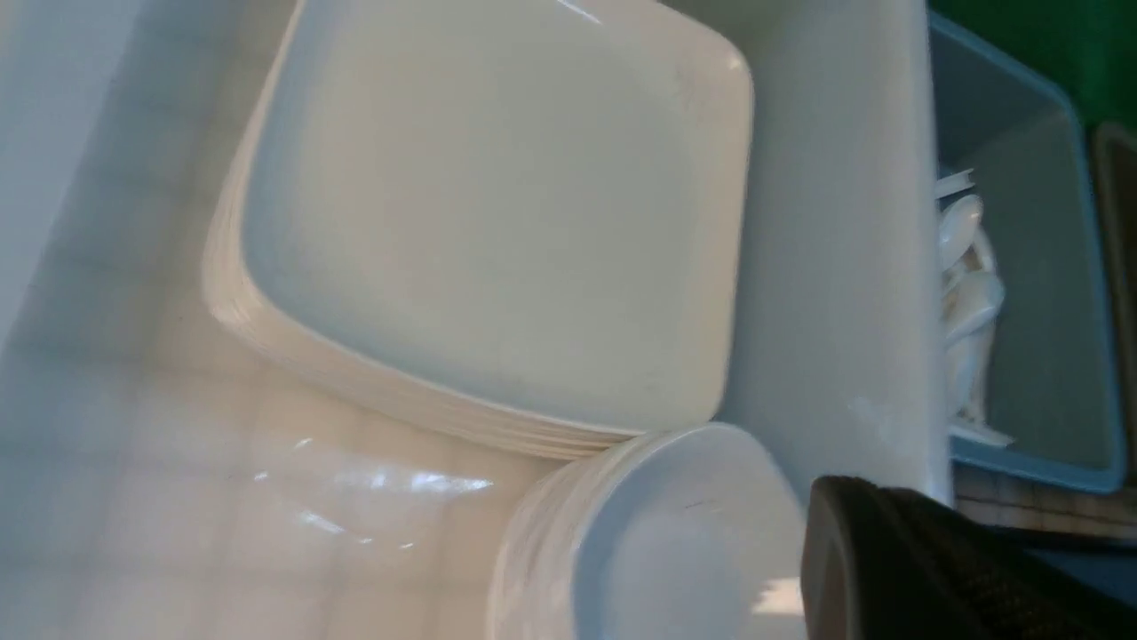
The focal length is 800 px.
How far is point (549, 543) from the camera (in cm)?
29.9
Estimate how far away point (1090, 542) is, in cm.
66.4
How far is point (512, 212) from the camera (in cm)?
40.2
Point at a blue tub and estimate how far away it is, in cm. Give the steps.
Position in the image: (1047, 310)
Edges: (1019, 63), (1042, 482)
Size in the image = √((1042 - 1019)² + (482 - 63)²) = 420 px
Real size ≈ 28.9 cm
Depth = focal length · real size / size in the image = 800 · 28.9 / 420 = 55.0 cm
